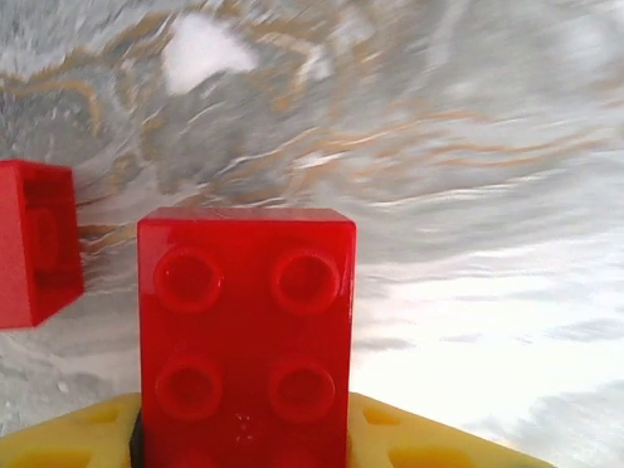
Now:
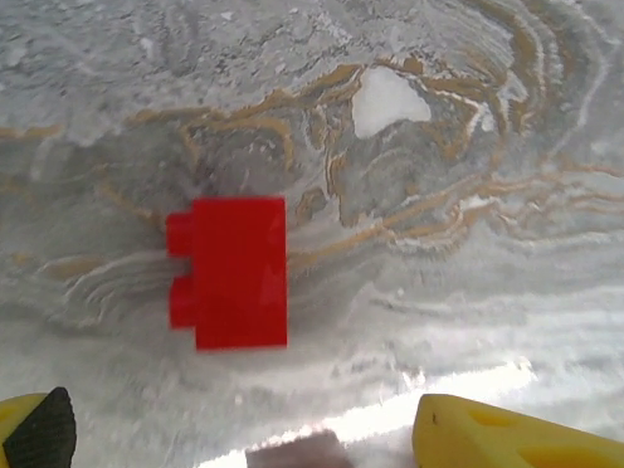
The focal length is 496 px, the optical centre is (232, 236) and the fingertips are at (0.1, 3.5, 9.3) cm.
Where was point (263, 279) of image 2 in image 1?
[1, 253]
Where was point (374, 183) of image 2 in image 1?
[194, 144]
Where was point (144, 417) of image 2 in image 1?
out of view
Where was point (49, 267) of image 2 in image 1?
out of view
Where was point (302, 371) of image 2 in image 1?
[127, 354]
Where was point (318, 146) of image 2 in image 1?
[129, 107]
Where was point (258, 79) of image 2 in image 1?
[56, 37]
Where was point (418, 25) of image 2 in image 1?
out of view
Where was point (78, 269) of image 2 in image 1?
out of view
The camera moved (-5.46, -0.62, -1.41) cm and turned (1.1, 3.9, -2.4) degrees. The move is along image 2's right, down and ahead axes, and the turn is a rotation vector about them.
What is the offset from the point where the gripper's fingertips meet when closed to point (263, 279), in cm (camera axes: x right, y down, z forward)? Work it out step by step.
Match in image 1: (1, 253)
Lens distortion: small
With the camera's turn undone = (1, 253) rotated by (-1.1, -3.9, 2.4) degrees = (-42, 253)
Parallax in x = -42 - 263 = -305 px
Pixels from centre = -42 - 232 = -274 px
Depth = (focal length * move right - pixels from centre * move ahead) / parallax = (496 * (-5.46) - (-274) * (-1.41)) / (-305) = (-2708.16 - 386.34) / (-305) = -3094.5 / (-305) = 10.1 cm
Right of the camera = (x - centre x) * depth / focal length = (263 - 232) * 10.1 / 496 = 0.6 cm
Down from the camera = (y - centre y) * depth / focal length = (279 - 236) * 10.1 / 496 = 0.9 cm
From the fingertips = (right, down, depth) - fingertips = (0.6, 0.9, 10.1) - (0.1, 3.5, 9.3) = (0.5, -2.6, 0.8) cm
Would the fingertips close on that exact spot? no
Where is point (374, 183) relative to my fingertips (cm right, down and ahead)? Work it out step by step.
Match in image 1: (194, 144)
Lens distortion: small
With the camera's turn undone = (194, 144) rotated by (-1.1, -3.9, 2.4) degrees = (164, 151)
Parallax in x = 164 - 374 = -210 px
Pixels from centre = 164 - 232 = -68 px
Depth = (focal length * move right - pixels from centre * move ahead) / parallax = (496 * (-5.46) - (-68) * (-1.41)) / (-210) = (-2708.16 - 95.88) / (-210) = -2804.04 / (-210) = 13.4 cm
Right of the camera = (x - centre x) * depth / focal length = (374 - 232) * 13.4 / 496 = 3.8 cm
Down from the camera = (y - centre y) * depth / focal length = (183 - 236) * 13.4 / 496 = -1.4 cm
From the fingertips = (right, down, depth) - fingertips = (3.8, -1.4, 13.4) - (0.1, 3.5, 9.3) = (3.7, -4.9, 4.1) cm
Would the fingertips close on that exact spot? no
